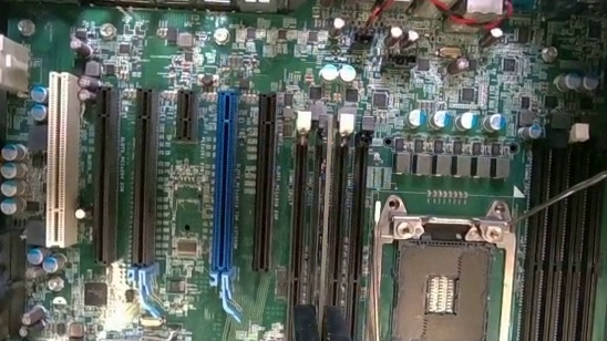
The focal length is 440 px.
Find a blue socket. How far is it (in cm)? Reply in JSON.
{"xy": [225, 179], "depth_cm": 22.1}
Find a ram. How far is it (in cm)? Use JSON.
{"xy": [325, 215], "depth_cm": 22.4}
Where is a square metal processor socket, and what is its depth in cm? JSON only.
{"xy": [444, 279], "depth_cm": 22.9}
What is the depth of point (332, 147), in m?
0.22
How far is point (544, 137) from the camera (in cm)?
22.3
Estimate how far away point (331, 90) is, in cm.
22.4
